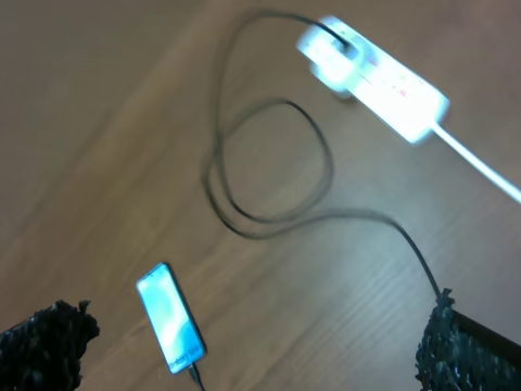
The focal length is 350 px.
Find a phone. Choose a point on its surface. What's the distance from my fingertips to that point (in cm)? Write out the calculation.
Where the fingertips would meet: at (256, 323), depth ≈ 9.5 cm
Phone: at (177, 331), depth ≈ 54.5 cm
Forward = object depth − fingertip depth = 54.5 − 9.5 = 45.0 cm
Right of the fingertips ≈ -12.4 cm
Down from the fingertips ≈ 17.9 cm
Straight-line distance = √(forward² + right² + down²) = √(45.0² + (-12.4)² + 17.9²) = 50.0 cm
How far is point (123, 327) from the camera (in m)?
0.603
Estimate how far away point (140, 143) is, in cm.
65.6
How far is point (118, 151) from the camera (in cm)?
68.3
